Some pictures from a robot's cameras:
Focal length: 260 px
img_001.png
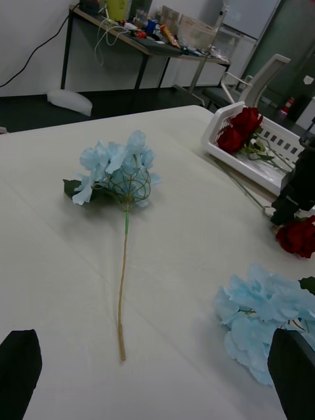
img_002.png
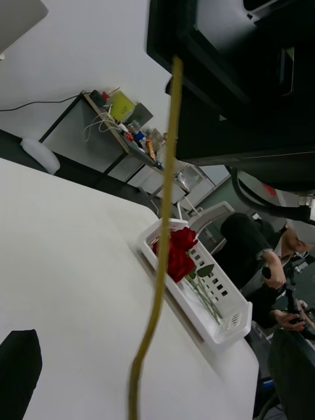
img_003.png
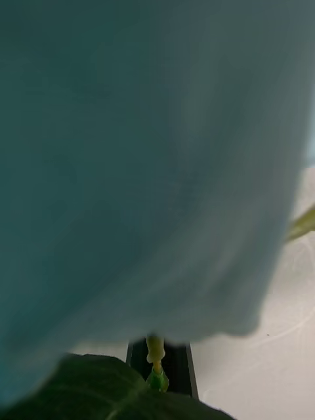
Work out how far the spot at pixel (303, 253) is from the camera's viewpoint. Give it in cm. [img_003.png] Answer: 12 centimetres.
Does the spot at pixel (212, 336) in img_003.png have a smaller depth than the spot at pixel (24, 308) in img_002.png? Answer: Yes.
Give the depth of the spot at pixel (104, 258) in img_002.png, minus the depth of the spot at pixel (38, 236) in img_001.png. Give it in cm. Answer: 23 centimetres.
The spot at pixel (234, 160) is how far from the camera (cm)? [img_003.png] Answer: 12 centimetres.
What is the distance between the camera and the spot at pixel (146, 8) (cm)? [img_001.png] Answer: 223 centimetres.
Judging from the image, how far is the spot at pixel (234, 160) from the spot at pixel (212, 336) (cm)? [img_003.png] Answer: 8 centimetres.
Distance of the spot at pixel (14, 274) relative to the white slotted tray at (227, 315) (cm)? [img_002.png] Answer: 69 centimetres.
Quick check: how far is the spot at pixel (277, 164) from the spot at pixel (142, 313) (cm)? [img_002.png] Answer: 48 centimetres.
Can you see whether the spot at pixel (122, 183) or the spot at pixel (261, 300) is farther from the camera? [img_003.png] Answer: The spot at pixel (261, 300).
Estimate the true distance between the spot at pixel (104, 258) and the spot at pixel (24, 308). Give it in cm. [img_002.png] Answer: 25 centimetres.
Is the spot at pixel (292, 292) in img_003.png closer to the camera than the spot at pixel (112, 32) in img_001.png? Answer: Yes.
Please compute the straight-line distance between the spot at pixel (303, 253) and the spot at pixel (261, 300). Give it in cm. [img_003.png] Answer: 3 centimetres.
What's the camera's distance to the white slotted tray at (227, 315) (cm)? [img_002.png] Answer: 84 centimetres.
